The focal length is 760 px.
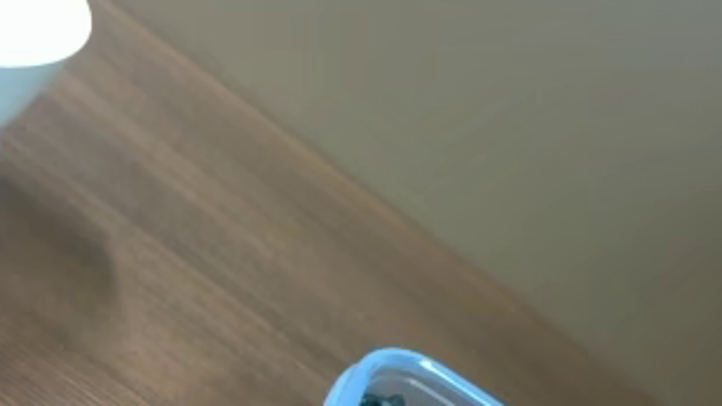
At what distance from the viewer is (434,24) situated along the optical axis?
1.916 ft

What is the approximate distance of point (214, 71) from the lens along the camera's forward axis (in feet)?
2.083

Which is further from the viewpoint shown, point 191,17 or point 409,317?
point 191,17

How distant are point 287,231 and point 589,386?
275 mm

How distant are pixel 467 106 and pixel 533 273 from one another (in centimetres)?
15.5

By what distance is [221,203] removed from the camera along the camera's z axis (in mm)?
489

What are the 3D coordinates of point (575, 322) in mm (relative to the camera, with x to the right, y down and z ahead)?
(188, 104, 647)

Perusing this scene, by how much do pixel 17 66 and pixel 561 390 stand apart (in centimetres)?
43.2

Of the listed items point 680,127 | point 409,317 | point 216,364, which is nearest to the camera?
point 216,364

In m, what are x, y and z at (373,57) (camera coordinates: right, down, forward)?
(0.012, -0.115, 0.604)

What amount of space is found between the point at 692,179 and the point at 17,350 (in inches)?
19.16

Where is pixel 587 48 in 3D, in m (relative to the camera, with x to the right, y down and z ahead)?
(0.173, -0.118, 0.565)

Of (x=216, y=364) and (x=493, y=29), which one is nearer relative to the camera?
(x=216, y=364)

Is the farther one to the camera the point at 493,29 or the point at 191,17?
the point at 191,17

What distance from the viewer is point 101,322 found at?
13.89 inches

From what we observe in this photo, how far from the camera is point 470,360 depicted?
513mm

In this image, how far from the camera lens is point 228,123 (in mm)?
578

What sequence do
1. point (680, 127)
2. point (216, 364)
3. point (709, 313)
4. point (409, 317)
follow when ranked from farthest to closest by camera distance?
point (709, 313)
point (680, 127)
point (409, 317)
point (216, 364)

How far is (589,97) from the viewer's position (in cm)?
57.8

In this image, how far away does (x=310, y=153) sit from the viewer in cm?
62.4

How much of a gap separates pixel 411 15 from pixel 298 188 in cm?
16.0

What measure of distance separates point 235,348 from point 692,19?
401mm

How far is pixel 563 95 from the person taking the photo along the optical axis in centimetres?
58.1
